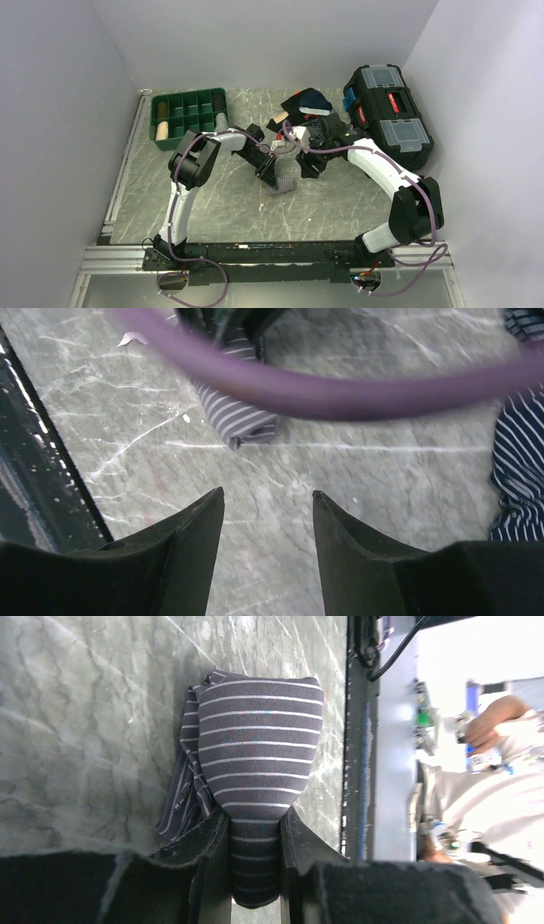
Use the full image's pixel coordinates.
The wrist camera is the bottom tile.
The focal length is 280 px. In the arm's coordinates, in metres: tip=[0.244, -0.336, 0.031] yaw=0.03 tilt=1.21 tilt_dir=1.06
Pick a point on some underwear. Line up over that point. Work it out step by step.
Underwear: pixel (260, 744)
Spot straight below the gripper: (228, 802)
Gap right in the image ~ -0.030 m, ignoring height (the point only appears right of the landing spot because of the viewpoint)
Gap up in the image ~ 0.027 m
Image right, in the arm's axes = (cos(yaw), sin(yaw)) = (cos(0.03), sin(0.03)) = (1.000, 0.030)
Image up, in the arm's axes = (-sin(yaw), cos(yaw)) = (-0.030, 1.000)
Move = gap right * image right + gap up * image up = -0.030 * (1.000, 0.030) + 0.027 * (-0.030, 1.000) = (-0.031, 0.026) m
Target = tip + move = (0.244, -0.336) + (-0.031, 0.026) = (0.213, -0.310) m
Length of the move = sqrt((-0.031)**2 + 0.026**2) = 0.040 m
Already lined up (within 0.02 m)? 0.040 >= 0.02, so no
